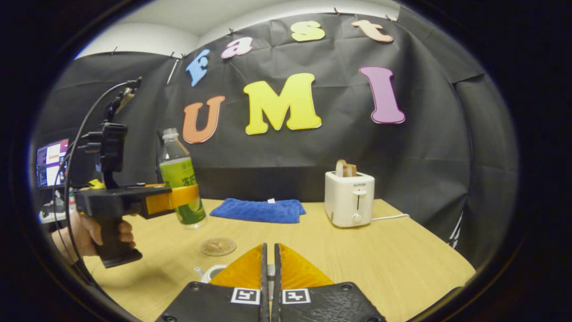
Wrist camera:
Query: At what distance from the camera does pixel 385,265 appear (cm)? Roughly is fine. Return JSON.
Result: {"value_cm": 23}
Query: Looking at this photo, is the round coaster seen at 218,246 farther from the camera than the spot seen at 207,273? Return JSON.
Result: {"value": true}
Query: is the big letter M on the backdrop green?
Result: No, the big M is yellow.
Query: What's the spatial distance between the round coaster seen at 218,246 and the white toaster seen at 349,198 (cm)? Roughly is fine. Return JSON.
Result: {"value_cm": 38}
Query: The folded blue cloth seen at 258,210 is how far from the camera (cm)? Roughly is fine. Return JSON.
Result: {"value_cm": 62}
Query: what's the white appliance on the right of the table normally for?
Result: It's a toaster, used for browning slices of bread.
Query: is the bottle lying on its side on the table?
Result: No, it's upright, held by the other gripper.
